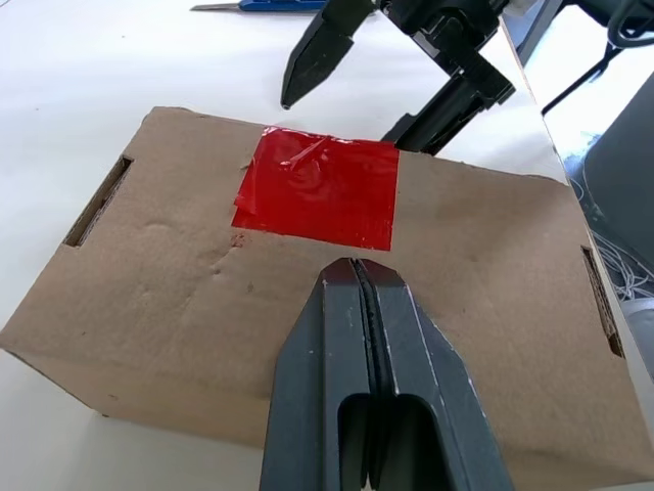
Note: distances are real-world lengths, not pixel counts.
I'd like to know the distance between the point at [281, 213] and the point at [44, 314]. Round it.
Straight line: 6 cm.
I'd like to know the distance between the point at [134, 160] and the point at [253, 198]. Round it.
Straight line: 4 cm.
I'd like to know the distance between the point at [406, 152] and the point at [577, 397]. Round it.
Straight line: 8 cm.
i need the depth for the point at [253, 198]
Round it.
Roughly 11 cm from the viewpoint.
